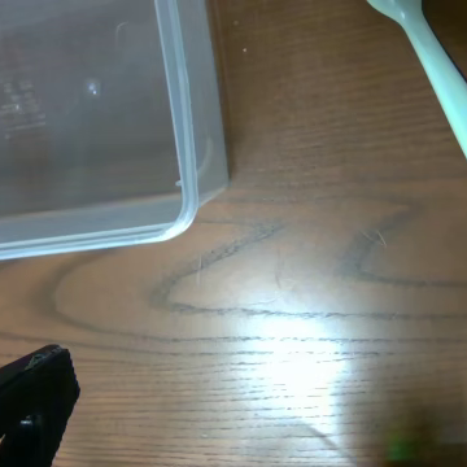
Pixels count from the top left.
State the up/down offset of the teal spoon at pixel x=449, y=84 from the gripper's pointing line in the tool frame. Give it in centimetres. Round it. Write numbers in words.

up: five centimetres

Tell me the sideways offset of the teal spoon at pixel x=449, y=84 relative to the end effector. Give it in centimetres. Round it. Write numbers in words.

right: ten centimetres

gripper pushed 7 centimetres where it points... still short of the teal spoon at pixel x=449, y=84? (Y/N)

Y

